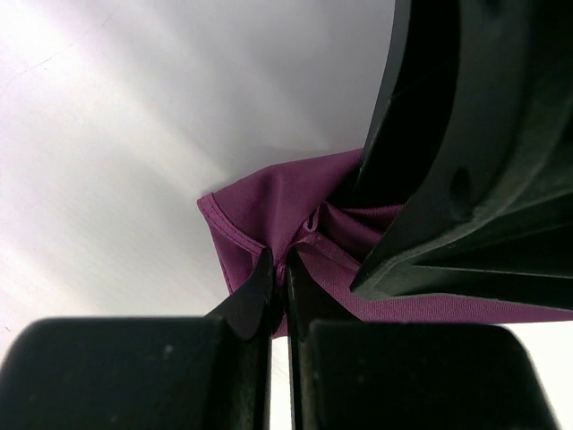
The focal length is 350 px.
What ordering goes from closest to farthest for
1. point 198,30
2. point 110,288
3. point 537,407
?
1. point 537,407
2. point 198,30
3. point 110,288

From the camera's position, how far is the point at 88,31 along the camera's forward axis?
14.1cm

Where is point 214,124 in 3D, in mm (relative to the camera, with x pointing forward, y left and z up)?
(148, 31, 39)

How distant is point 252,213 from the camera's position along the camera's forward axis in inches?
5.73

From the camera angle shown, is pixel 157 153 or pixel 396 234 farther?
pixel 157 153

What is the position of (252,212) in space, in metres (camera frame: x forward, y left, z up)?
(0.145, 0.014, 0.002)

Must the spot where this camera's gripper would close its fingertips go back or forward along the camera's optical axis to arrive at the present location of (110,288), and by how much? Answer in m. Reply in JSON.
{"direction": "forward", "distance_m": 0.021}

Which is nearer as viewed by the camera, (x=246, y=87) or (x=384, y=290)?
(x=384, y=290)

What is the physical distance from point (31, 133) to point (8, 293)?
0.082 m

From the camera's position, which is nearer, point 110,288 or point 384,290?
point 384,290

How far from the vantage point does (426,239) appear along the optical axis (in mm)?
70

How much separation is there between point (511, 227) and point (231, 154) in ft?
0.357

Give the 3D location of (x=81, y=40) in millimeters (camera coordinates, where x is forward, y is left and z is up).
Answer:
(142, 84, 72)

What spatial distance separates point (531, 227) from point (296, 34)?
0.357ft

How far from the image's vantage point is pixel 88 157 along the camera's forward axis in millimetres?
154

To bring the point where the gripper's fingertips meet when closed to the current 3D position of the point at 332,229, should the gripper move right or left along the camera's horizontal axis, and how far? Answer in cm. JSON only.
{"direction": "right", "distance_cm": 2.1}

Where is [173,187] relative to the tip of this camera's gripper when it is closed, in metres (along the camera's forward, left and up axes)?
(0.007, 0.047, 0.031)

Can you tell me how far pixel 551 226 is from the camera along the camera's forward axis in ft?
0.246

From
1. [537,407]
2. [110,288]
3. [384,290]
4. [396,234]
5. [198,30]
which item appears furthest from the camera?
[110,288]

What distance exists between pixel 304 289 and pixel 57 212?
0.423ft

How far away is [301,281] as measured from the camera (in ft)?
0.357

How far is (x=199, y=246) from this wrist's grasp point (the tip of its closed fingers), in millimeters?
40

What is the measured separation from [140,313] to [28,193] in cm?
7.6

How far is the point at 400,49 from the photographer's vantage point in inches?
3.30

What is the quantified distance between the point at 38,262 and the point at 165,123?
94mm

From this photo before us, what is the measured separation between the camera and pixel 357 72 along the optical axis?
0.461 ft

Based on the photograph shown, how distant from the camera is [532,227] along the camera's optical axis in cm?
7.6
